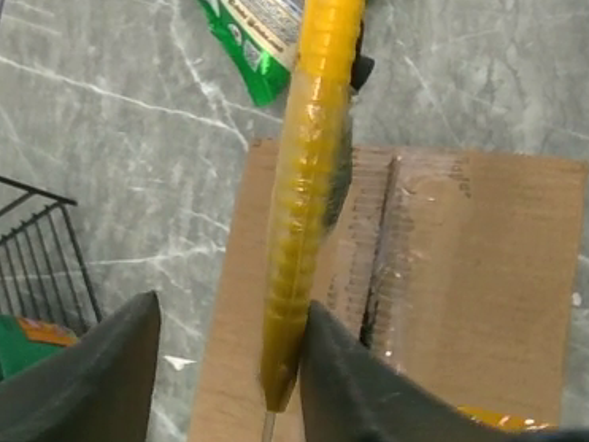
What's the z-distance of the spot at pixel 132,272 from the camera? Tell me briefly.
Estimated at 20.8 inches.
Judging by depth only, is the spot at pixel 402,275 nearer to the viewer than the spot at pixel 134,135?
Yes
The spot at pixel 56,364 — depth? Tell me briefly.
3.8 inches, roughly.
Out of the spot at pixel 550,35 and the spot at pixel 213,51, which one is the farther away? Tell me briefly.
The spot at pixel 213,51 is deeper.
is the camera less than 5 inches away from the spot at pixel 389,172
No
